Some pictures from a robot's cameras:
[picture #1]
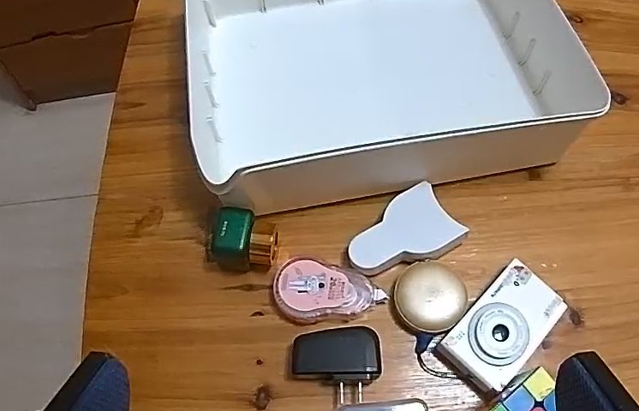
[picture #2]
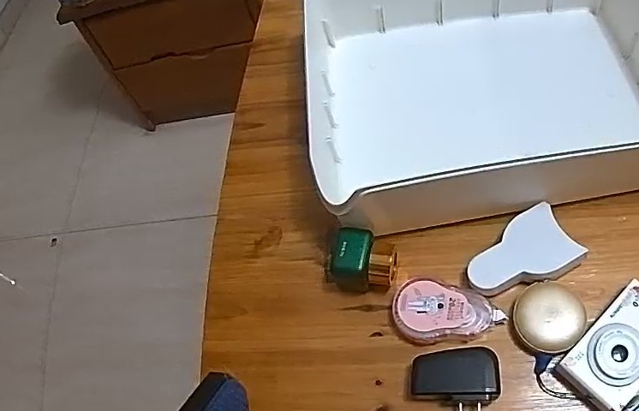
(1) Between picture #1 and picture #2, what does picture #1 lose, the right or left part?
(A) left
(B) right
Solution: (A)
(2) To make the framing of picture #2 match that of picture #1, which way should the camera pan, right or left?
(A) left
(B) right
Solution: (B)
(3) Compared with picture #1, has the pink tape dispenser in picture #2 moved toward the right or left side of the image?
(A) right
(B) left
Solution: (A)
